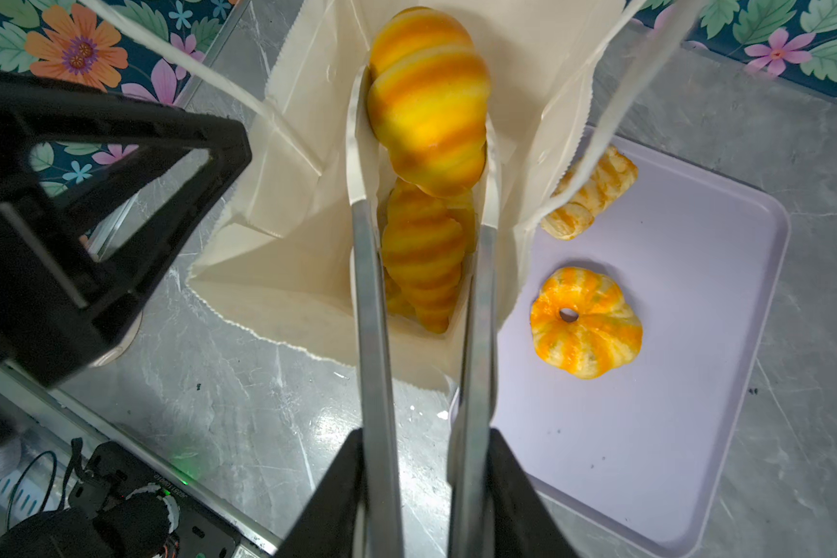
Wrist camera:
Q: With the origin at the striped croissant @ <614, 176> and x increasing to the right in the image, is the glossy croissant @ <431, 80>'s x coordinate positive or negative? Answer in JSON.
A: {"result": "negative"}
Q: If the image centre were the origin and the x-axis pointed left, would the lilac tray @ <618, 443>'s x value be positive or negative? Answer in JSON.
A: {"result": "negative"}
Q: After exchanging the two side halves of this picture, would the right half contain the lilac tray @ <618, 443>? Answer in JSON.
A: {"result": "no"}
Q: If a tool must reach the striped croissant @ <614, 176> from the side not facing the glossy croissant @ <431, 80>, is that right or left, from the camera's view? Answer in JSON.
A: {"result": "right"}
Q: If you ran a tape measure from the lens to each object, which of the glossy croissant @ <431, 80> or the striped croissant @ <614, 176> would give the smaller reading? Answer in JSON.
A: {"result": "the glossy croissant"}
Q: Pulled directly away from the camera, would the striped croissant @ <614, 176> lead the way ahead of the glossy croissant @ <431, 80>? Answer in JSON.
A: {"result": "yes"}
